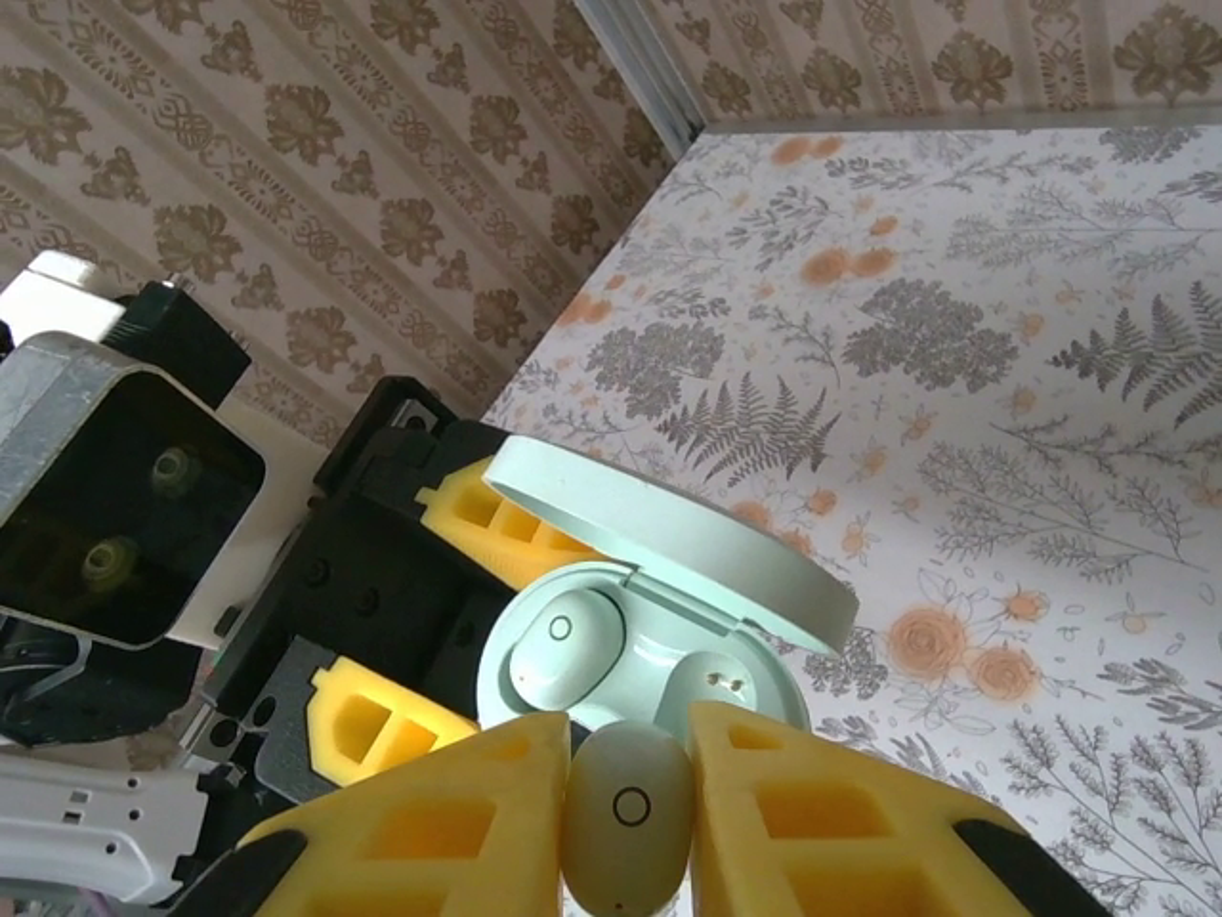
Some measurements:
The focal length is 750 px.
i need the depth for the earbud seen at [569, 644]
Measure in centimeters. Approx. 12.6 cm.
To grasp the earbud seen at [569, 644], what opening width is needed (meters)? Approx. 0.015 m.
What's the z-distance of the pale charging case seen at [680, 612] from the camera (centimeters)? Approx. 12.6 cm.
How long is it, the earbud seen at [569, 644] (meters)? Approx. 0.023 m.
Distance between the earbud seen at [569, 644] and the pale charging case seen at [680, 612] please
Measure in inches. Approx. 0.8 in.
